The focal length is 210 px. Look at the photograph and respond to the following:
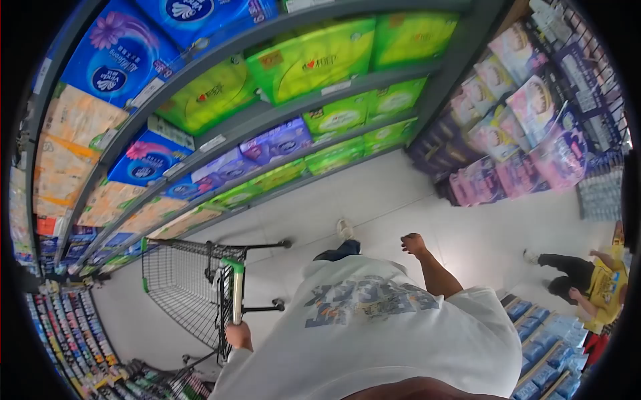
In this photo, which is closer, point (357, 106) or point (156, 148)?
point (156, 148)

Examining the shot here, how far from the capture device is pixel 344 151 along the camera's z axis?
1187 millimetres

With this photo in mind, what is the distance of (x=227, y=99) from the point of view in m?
0.548

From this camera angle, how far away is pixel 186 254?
107.2cm

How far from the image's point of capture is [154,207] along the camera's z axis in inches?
33.49

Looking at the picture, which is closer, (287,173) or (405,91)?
(405,91)

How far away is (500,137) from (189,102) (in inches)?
38.88

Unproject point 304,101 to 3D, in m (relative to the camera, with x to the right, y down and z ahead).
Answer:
(-0.068, -0.327, 0.604)

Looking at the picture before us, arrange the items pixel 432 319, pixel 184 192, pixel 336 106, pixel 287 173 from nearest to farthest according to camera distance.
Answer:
1. pixel 432 319
2. pixel 336 106
3. pixel 184 192
4. pixel 287 173

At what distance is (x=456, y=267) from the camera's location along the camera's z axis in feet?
4.239

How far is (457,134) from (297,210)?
1116mm

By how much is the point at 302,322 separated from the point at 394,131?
111.2 cm

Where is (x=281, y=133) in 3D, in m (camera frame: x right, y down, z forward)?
(-0.166, -0.260, 0.735)

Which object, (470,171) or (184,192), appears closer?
(470,171)

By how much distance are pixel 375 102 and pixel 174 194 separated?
1045 millimetres

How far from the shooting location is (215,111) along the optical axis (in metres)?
0.567

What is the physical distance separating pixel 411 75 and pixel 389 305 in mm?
769

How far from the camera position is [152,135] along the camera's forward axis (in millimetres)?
424

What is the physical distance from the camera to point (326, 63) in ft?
1.521

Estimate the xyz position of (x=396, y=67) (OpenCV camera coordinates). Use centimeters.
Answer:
(24.4, -46.7, 56.7)

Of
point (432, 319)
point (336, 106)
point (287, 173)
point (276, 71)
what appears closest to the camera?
point (432, 319)

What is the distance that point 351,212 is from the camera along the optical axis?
1.428 meters

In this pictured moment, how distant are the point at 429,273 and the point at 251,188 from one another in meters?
1.045
